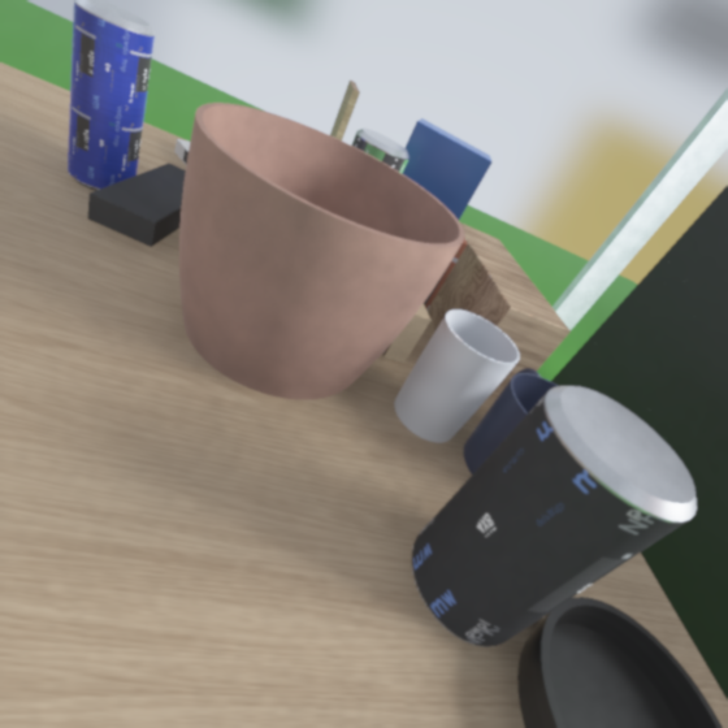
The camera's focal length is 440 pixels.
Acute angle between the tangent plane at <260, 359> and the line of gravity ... 12 deg
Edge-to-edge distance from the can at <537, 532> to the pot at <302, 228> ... 0.092 m
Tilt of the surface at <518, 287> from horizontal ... 0 deg
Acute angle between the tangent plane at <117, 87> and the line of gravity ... 0 deg
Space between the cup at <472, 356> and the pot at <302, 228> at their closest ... 0.018 m
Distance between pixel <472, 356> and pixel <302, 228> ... 0.133 m
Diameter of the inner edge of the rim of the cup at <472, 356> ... 0.054 m
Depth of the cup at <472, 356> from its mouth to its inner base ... 0.073 m
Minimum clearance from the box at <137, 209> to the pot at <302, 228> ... 0.054 m
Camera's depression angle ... 33 deg
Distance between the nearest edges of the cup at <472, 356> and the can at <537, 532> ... 0.066 m
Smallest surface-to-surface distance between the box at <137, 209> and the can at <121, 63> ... 0.004 m
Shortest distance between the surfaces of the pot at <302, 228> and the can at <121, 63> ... 0.123 m
